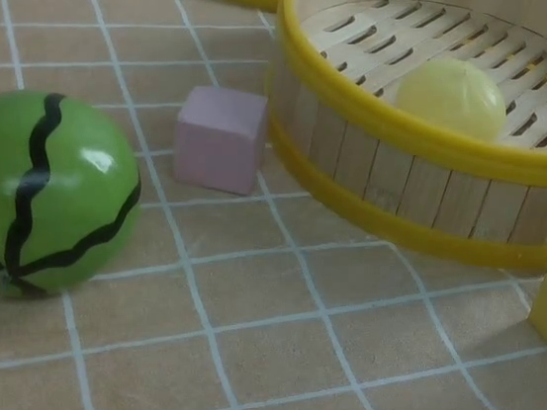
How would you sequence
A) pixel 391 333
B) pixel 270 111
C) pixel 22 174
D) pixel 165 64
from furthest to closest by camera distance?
pixel 165 64 > pixel 270 111 > pixel 391 333 > pixel 22 174

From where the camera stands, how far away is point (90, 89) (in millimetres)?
481

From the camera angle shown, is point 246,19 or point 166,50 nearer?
point 166,50

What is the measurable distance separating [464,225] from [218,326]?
0.123m

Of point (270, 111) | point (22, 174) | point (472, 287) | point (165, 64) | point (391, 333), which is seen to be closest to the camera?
point (22, 174)

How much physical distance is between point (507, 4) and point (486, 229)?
0.679 ft

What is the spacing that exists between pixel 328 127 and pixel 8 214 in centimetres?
15.3

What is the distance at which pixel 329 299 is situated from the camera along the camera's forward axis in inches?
15.32

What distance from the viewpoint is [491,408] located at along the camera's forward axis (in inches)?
13.92

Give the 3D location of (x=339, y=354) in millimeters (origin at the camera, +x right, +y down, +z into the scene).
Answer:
(27, 61, 366)

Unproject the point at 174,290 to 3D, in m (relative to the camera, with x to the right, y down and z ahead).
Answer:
(-0.040, 0.036, 0.381)

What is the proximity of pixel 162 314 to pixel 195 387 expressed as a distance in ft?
0.127

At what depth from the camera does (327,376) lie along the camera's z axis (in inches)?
14.01

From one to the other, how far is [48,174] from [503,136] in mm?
241

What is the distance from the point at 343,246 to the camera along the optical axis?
416mm

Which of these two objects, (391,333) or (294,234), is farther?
(294,234)

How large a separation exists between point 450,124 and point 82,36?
0.220m

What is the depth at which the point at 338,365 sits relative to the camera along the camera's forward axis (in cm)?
36.1

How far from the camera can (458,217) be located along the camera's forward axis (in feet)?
1.331

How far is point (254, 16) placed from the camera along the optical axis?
1.861 feet

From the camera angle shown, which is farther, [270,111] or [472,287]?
[270,111]

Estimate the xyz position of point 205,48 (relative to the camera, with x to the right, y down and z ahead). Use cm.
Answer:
(-3.9, -9.1, 52.9)

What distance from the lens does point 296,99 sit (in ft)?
1.426
